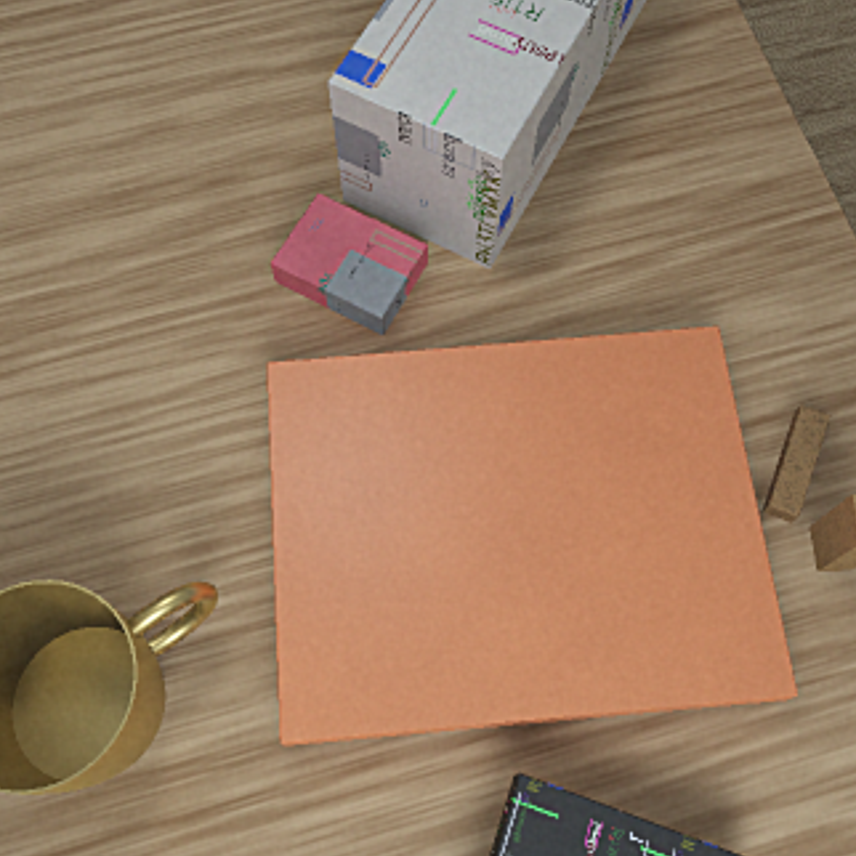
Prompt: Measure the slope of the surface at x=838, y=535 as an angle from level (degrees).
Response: 90°

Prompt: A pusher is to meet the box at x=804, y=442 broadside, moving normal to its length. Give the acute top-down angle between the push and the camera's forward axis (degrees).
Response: 67°

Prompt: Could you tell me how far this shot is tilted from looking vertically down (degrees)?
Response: 20°

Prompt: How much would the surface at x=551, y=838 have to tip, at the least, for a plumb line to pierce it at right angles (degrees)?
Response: 0°

